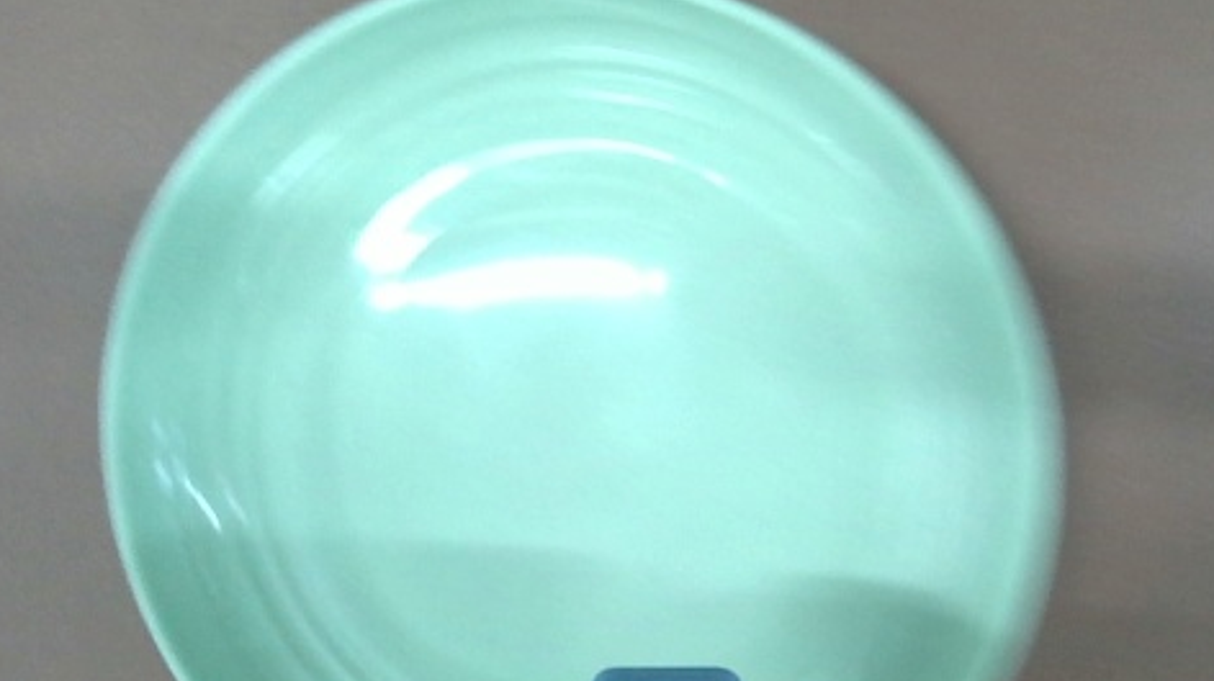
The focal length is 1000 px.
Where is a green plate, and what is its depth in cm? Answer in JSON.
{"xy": [569, 335], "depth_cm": 22.6}
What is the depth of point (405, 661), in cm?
23.9
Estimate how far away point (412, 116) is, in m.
0.217
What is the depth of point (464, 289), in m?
0.227
